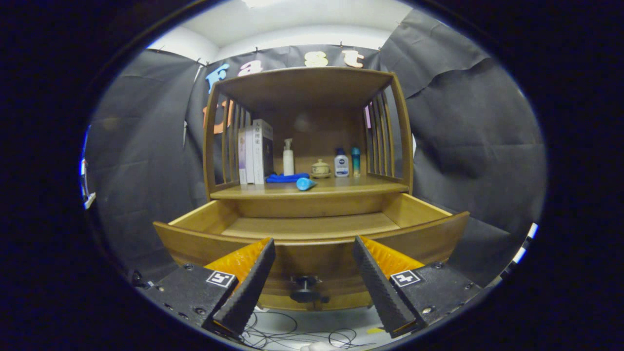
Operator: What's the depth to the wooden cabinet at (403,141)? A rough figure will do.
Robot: The wooden cabinet at (403,141) sits about 36 cm away.
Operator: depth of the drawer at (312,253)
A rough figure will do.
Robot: Somewhere near 15 cm.
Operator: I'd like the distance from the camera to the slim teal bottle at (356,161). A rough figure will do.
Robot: Roughly 67 cm from the viewpoint.
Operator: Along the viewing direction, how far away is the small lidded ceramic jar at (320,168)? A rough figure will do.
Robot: I'd say 62 cm.
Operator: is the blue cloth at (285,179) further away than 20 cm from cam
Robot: yes
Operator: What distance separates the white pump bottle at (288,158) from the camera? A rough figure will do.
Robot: The camera is 65 cm from the white pump bottle at (288,158).
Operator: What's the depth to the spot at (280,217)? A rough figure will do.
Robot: 48 cm.
